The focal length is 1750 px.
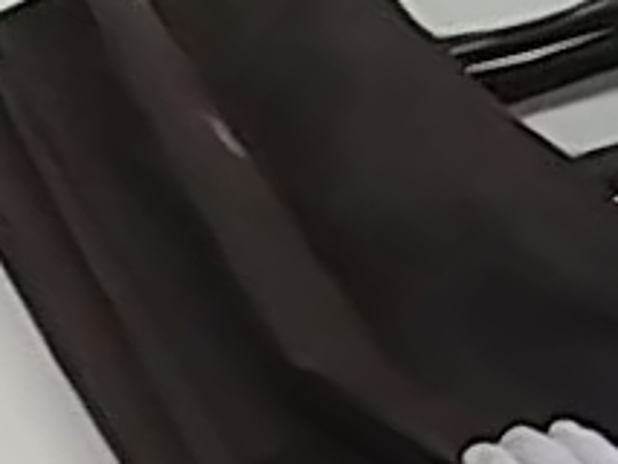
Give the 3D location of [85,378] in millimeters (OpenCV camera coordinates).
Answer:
(-89, 58, 693)

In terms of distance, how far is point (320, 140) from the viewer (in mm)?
779

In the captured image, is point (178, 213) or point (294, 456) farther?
point (178, 213)

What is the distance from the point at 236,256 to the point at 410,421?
90mm

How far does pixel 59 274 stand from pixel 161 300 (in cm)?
7.1

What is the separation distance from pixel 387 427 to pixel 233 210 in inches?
4.42

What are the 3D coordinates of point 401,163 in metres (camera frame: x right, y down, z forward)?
(0.039, -0.029, 0.751)

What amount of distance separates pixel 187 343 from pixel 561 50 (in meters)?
0.286

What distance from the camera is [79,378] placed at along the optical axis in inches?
27.43

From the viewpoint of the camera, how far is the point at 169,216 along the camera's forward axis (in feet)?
2.240

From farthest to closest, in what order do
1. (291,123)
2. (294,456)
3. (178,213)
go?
(291,123) → (178,213) → (294,456)

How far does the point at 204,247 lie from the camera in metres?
0.660

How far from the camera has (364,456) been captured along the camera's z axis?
0.608 metres

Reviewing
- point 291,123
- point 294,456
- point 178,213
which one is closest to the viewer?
point 294,456

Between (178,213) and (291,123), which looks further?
(291,123)

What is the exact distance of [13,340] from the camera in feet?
2.451

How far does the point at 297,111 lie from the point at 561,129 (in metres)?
0.150

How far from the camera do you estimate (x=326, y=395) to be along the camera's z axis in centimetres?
60.7

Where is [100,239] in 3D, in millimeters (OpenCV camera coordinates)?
(-84, 3, 706)

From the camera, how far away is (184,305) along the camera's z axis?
0.653m

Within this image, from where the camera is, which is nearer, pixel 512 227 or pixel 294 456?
pixel 294 456

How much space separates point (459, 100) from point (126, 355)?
0.681 ft

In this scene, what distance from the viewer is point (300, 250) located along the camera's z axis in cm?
68.4
